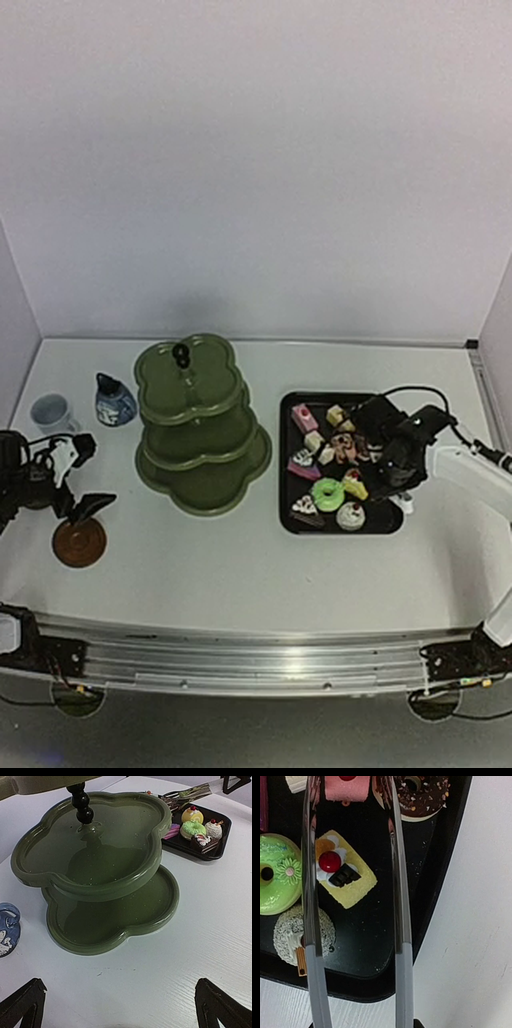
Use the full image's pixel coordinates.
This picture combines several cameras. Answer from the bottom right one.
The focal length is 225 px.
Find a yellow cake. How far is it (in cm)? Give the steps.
Location: (343, 874)
Endpoints: (321, 884), (357, 853)
Size in pixels = √((357 - 321)² + (884 - 853)²) = 48 px
Actual size ≈ 3.3 cm
Distance = focal length · actual size / size in pixels = 225 · 3.3 / 48 = 15.5 cm
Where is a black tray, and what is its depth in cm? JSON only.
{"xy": [379, 956], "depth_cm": 21.9}
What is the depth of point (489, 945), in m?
0.238
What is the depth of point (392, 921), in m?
0.215
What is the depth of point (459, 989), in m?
0.244
